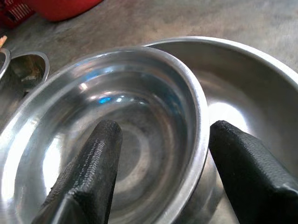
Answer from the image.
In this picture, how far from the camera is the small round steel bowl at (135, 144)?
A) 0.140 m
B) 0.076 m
A
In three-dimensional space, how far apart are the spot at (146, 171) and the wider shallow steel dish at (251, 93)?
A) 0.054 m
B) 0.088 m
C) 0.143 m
B
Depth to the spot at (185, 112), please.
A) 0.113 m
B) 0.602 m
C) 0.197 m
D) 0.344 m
A
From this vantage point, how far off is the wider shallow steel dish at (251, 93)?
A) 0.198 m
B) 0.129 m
B
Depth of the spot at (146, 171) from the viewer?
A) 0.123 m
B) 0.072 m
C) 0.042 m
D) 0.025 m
A
